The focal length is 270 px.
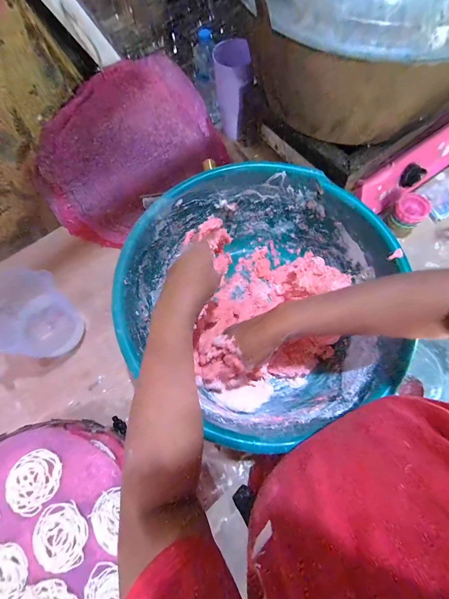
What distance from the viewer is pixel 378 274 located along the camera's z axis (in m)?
0.448

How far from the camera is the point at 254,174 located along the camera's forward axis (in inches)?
18.86

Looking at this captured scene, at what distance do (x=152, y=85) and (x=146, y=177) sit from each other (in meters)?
0.193

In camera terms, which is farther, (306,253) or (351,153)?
(306,253)

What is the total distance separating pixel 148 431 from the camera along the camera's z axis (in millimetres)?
286

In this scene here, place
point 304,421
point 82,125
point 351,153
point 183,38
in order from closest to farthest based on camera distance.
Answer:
point 304,421, point 351,153, point 82,125, point 183,38

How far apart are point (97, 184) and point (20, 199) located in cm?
16.7

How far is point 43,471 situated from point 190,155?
736 millimetres

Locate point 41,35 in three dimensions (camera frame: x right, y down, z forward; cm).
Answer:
(-30.9, -44.7, 45.8)

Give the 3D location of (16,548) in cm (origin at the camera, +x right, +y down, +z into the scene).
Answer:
(-28.5, 34.0, 37.1)

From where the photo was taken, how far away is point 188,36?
68.7cm

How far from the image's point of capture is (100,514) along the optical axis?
1.222ft

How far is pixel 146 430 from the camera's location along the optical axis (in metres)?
0.286

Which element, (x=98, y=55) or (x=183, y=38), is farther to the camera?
(x=183, y=38)

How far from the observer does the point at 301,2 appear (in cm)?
33.0

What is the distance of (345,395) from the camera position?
396mm

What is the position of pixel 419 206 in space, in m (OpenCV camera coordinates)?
(0.414, -0.197, 0.574)

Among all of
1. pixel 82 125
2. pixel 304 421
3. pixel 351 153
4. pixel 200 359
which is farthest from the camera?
pixel 82 125

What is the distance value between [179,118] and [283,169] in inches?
14.89

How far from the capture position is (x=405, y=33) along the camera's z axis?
31.5 cm

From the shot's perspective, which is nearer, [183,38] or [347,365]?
[347,365]

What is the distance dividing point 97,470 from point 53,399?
180 millimetres

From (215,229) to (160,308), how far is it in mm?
144
